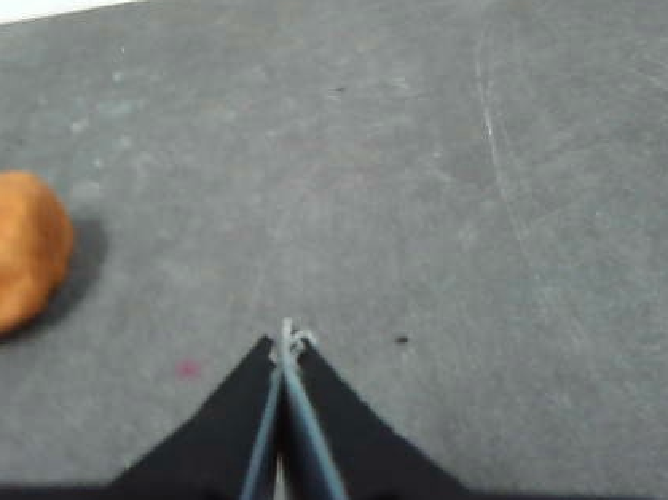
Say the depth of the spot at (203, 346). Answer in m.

Looks like 0.307 metres.

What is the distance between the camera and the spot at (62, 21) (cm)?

I'd estimate 68.1 centimetres.

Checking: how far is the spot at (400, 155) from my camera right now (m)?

Depth: 0.412 metres.

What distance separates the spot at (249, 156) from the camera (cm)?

Its depth is about 43.1 centimetres.

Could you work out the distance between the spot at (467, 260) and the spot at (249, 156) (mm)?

Roughly 161 millimetres in a straight line.

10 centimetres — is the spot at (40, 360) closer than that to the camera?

No.

